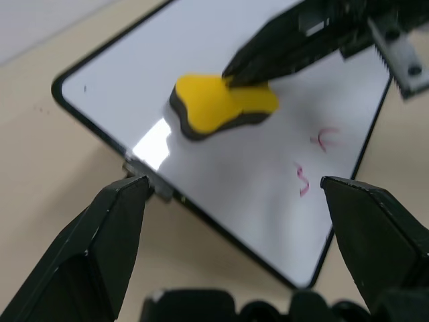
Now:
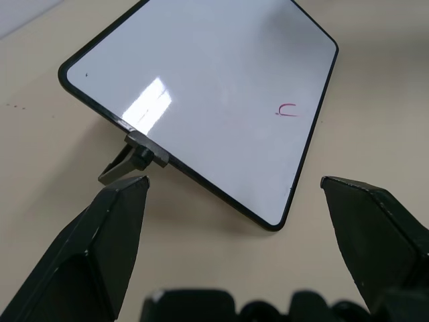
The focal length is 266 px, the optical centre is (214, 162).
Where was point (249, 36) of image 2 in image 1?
hidden
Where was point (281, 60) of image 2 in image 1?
[324, 74]
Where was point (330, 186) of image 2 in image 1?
on the gripper
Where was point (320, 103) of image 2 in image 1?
[370, 129]
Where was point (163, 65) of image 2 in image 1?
hidden
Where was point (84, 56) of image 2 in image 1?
[85, 68]
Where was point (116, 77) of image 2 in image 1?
[121, 93]
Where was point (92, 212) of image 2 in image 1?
on the gripper
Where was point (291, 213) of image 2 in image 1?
[324, 270]
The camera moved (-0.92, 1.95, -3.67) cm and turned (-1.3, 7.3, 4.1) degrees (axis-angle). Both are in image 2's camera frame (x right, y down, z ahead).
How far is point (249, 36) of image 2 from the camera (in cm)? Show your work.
In image 1: hidden, so can't triangulate
Depth ≈ 26.9 cm
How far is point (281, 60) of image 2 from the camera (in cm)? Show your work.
In image 1: (324, 74)
Lens distortion: small
With the camera's turn undone = (324, 74) rotated by (1.3, -7.3, -4.1) degrees = (280, 65)
Parallax in y = 65 − 60 = 5 px, too small to triangulate
Depth ≈ 27.9 cm
